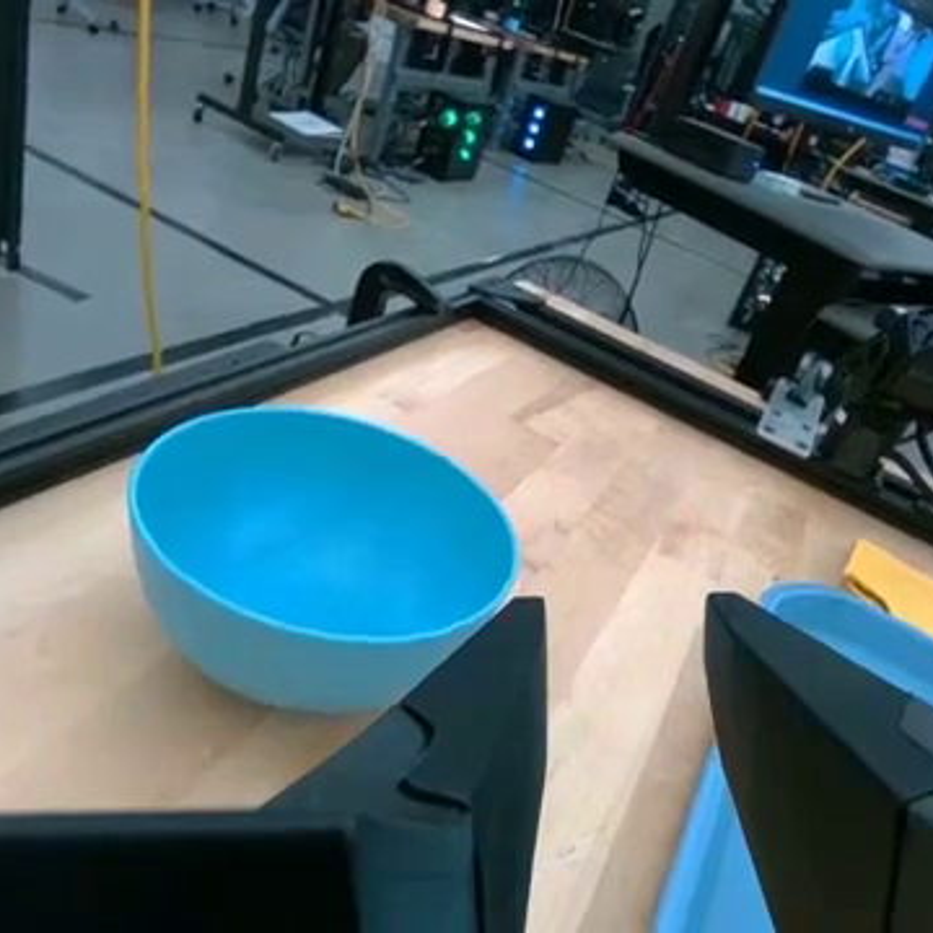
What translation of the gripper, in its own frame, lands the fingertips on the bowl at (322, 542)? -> left: 113 mm, down: 108 mm, forward: 261 mm
